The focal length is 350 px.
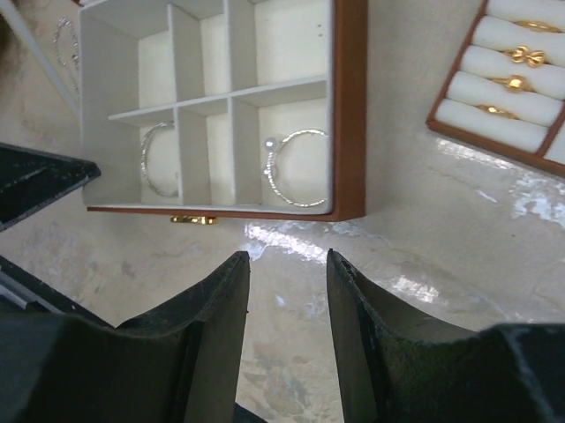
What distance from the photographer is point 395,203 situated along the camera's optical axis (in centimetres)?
23.7

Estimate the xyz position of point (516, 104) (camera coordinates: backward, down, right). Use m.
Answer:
(-0.185, -0.061, 0.122)

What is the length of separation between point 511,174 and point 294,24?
7.22 inches

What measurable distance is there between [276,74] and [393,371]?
254mm

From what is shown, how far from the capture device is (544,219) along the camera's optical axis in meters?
0.20

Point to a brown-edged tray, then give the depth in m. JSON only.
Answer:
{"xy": [499, 131], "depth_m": 0.189}

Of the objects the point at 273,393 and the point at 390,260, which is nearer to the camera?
the point at 390,260

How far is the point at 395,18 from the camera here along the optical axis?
0.23m

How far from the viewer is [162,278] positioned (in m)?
0.34

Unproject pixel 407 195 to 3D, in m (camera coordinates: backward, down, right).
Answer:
(-0.233, -0.015, 0.079)

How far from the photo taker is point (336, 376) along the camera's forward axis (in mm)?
263

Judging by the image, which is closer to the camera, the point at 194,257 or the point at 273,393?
the point at 273,393

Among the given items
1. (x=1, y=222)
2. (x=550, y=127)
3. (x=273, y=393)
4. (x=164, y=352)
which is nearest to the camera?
(x=164, y=352)

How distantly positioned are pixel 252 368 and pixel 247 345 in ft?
0.07

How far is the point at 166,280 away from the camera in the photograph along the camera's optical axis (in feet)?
1.12

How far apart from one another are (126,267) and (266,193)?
0.623ft

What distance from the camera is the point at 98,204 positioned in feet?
0.98

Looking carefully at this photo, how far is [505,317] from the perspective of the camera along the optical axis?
211 mm

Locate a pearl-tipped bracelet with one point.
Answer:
[296, 167]
